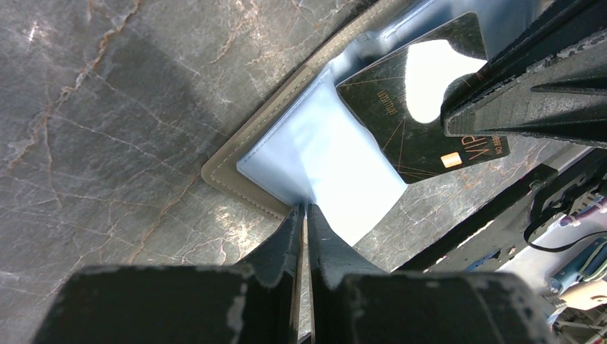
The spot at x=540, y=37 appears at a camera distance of 4 in.
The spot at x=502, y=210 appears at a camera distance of 11 in.
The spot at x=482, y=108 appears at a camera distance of 5 in.
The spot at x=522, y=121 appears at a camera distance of 5 in.
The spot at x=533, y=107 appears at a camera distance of 5 in.
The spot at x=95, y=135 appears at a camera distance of 4 in.
